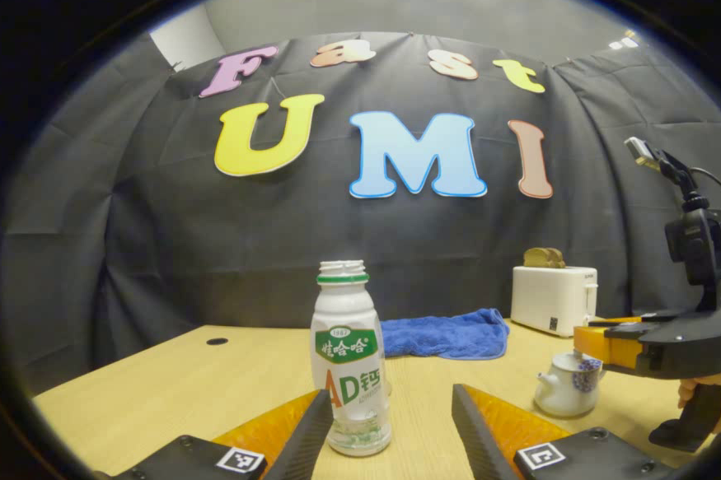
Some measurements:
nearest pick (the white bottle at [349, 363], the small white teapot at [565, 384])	The white bottle
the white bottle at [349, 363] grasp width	57 mm
